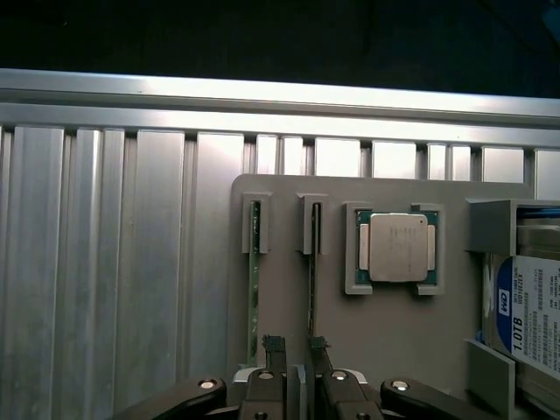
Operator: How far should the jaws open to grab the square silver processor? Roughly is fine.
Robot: 4 centimetres
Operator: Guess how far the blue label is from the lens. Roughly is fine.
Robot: 20 centimetres
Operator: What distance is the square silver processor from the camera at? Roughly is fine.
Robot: 21 centimetres
